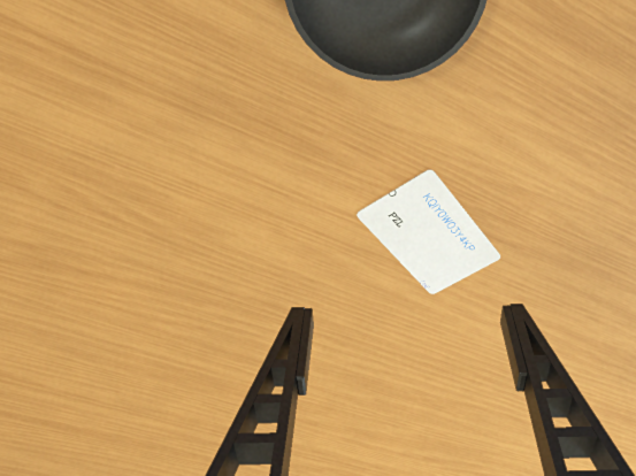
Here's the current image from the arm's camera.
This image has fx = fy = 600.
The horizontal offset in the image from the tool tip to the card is 0.025 m right.
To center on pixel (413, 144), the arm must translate right.
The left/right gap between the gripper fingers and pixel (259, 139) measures 0.070 m left.
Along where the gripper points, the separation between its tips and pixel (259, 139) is 0.194 m.
